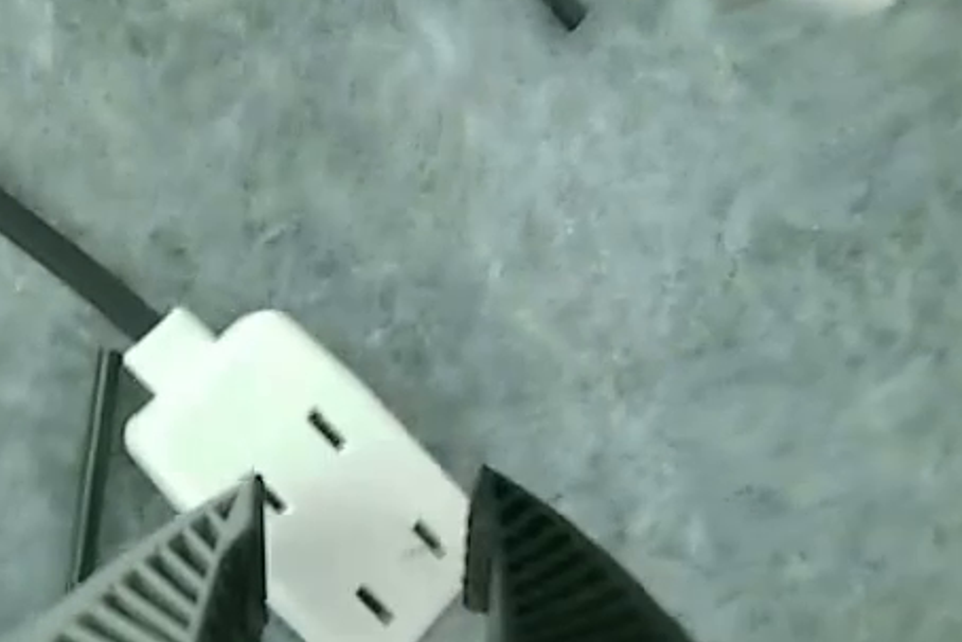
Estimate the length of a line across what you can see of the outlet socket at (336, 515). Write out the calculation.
Real size ≈ 5.7 cm
Edges: (158, 327), (435, 619)
Apparent size = sqrt((435 - 158)^2 + (619 - 327)^2) = 402 px
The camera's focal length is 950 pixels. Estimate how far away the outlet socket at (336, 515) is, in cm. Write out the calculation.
Depth = focal length * real size / apparent size = 950 * 5.7 / 402 = 13.5 cm
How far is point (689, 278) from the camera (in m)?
0.178
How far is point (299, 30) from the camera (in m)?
0.156
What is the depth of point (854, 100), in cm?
19.6
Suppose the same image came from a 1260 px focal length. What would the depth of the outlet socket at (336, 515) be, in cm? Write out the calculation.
Depth = focal length * real size / apparent size = 1260 * 5.7 / 402 = 17.9 cm
